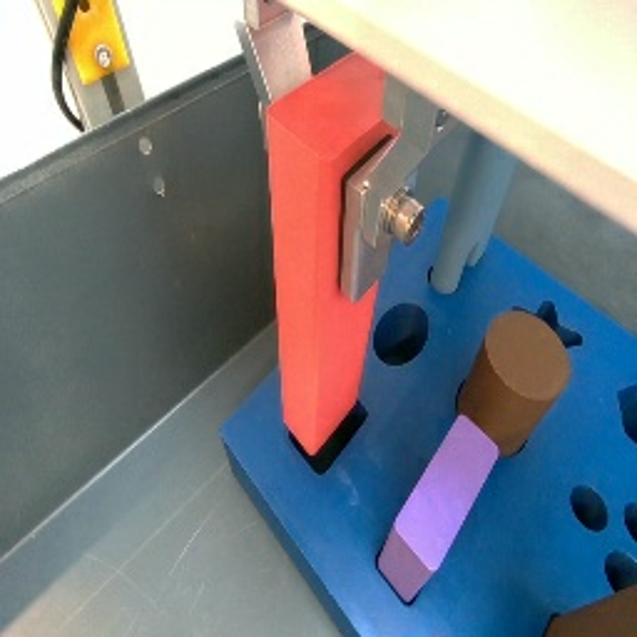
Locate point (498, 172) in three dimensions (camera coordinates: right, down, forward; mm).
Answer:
(110, -64, 227)

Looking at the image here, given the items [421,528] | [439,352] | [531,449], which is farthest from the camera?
[439,352]

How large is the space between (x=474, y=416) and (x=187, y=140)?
203 mm

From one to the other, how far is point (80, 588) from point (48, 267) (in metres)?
0.146

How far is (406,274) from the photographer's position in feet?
0.929

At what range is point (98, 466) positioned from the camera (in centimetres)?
26.5

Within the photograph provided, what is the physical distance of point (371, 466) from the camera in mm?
217

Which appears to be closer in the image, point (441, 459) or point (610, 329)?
point (441, 459)

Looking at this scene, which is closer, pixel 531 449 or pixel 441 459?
pixel 441 459

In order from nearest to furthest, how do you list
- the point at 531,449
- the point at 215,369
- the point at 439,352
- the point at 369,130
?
the point at 369,130 < the point at 531,449 < the point at 439,352 < the point at 215,369

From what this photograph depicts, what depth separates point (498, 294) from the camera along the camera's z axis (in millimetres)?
275

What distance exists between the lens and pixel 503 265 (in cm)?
28.8

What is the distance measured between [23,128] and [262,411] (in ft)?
1.232

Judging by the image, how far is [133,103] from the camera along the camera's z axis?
0.253 m

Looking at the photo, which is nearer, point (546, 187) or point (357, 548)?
point (357, 548)

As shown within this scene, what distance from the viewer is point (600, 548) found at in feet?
0.644

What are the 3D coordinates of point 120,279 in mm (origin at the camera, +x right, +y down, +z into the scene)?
(-115, -17, 232)

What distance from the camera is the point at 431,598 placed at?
0.186 metres

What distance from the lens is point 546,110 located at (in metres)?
0.055

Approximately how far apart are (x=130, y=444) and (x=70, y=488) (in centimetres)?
4.1

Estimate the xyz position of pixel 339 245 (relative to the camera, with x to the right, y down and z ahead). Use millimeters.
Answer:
(9, -18, 129)

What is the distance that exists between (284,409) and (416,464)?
0.078 m

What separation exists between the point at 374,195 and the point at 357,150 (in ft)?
0.037
